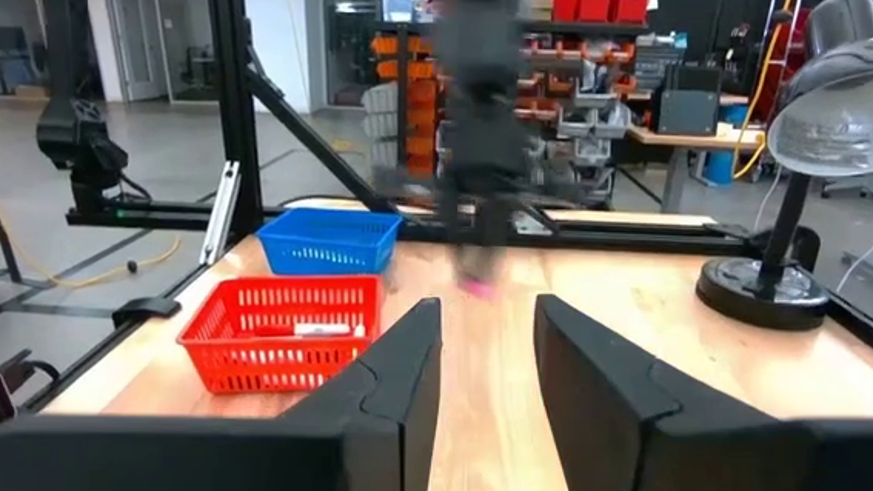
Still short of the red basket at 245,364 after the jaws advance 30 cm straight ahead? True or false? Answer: false
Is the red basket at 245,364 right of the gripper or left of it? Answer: left
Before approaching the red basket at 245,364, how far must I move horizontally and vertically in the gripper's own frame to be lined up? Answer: left 15.7 cm, down 17.5 cm
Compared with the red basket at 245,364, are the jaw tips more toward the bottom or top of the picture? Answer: top
